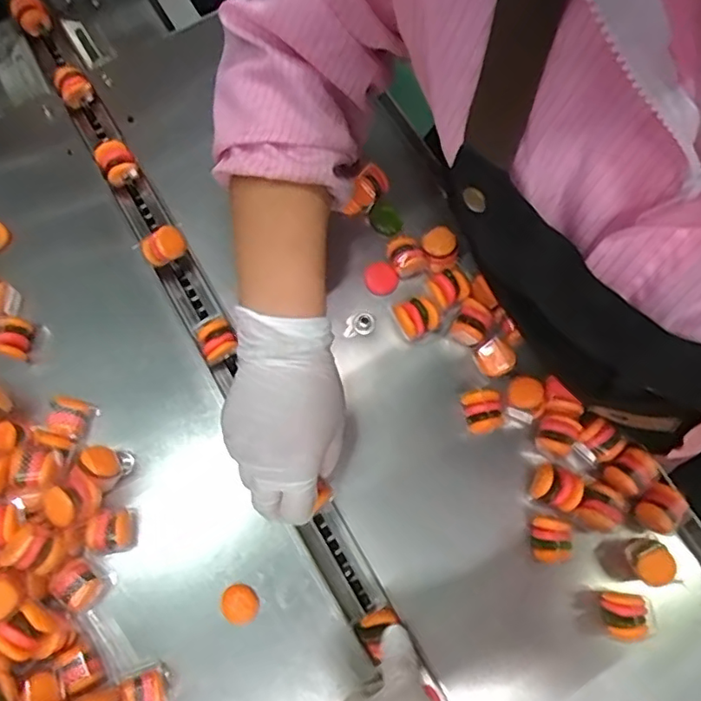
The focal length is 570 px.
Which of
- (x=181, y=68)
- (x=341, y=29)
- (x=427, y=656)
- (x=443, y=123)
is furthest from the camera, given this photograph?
(x=181, y=68)

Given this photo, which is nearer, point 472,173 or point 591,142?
point 591,142

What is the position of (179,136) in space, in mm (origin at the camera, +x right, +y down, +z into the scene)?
(-230, -287, 767)

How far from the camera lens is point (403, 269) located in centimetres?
49.2

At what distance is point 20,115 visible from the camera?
0.59 meters

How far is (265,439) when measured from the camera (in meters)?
0.36

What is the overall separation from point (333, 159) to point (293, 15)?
8.4 cm

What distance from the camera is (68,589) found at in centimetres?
40.4

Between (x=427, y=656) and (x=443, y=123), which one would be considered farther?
(x=427, y=656)

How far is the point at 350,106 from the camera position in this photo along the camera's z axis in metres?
0.40

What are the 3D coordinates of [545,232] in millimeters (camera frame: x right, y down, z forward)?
(98, -59, 291)

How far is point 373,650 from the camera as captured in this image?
1.387 ft

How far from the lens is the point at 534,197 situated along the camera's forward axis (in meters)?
0.28

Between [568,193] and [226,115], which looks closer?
[568,193]

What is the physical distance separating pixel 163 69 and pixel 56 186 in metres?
0.26

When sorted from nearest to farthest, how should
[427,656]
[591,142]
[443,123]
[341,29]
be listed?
[591,142], [443,123], [341,29], [427,656]

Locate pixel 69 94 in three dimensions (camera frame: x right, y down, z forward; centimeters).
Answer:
(-27.6, -25.1, 56.0)

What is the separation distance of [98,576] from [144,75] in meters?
0.51

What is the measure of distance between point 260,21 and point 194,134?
500 mm

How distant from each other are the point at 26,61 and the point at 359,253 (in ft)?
1.30

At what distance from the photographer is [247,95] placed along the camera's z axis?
36.6cm

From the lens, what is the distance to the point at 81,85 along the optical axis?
1.826 feet

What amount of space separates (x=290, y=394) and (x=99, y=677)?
25.5 cm
